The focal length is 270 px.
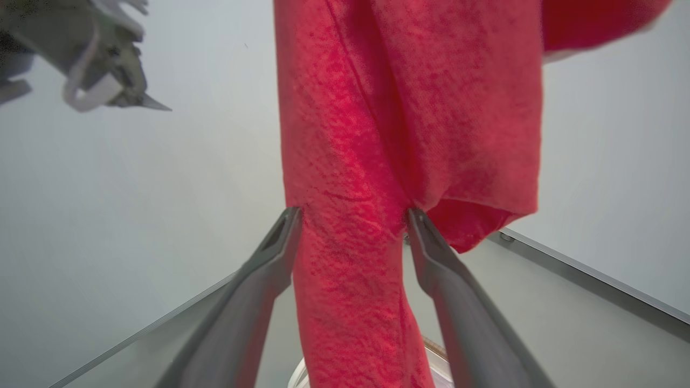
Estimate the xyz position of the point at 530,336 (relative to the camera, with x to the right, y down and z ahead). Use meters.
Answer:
(0.374, 0.289, 0.518)

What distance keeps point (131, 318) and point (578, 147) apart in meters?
0.890

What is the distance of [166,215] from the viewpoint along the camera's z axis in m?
0.450

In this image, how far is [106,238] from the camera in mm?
401

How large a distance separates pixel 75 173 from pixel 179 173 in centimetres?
12.8

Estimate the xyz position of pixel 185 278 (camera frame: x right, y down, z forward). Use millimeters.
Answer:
(-321, 174, 529)

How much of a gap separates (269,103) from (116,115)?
232 mm

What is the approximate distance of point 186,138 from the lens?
419 mm

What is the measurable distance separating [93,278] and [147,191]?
0.170m

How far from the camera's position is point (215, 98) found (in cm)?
42.4

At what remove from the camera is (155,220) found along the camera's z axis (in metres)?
0.440

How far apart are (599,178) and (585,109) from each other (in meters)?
0.131

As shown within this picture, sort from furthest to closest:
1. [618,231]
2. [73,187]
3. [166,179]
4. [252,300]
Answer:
[618,231] > [166,179] > [73,187] > [252,300]

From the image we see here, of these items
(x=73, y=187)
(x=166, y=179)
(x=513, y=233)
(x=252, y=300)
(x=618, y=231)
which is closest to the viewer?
(x=252, y=300)

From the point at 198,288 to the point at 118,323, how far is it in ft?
0.470

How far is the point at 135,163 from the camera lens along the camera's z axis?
385 mm

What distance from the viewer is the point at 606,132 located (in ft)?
1.413

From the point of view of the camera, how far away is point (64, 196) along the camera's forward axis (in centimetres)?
34.5

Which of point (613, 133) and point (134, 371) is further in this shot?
point (134, 371)

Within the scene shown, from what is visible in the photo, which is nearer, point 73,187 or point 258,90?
point 73,187

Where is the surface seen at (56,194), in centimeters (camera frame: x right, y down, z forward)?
(-38.7, 0.2, 33.7)

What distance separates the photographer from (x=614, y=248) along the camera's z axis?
0.491m

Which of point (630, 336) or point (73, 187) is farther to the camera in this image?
point (630, 336)
